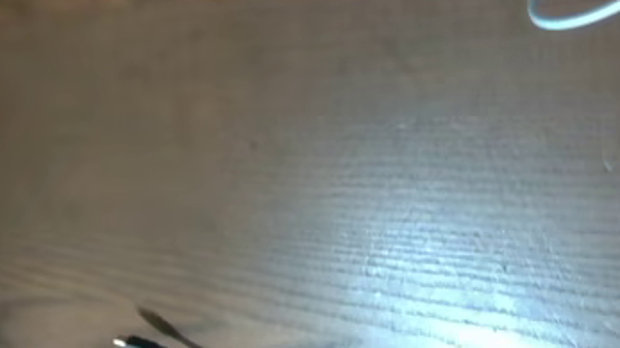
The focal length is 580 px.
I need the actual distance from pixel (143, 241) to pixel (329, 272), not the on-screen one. approximately 120mm
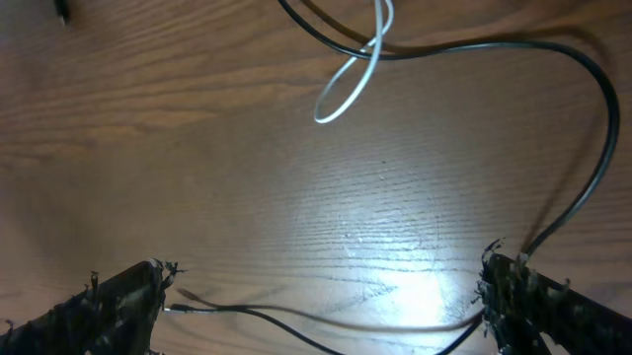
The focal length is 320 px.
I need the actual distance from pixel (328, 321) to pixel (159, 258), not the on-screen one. approximately 206mm
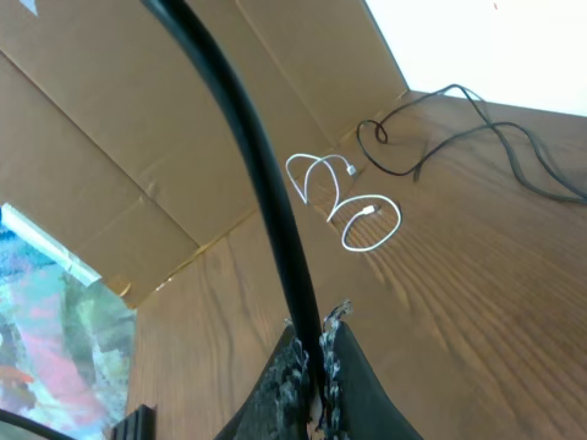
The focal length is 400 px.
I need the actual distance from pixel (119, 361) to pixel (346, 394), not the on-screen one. approximately 1068mm
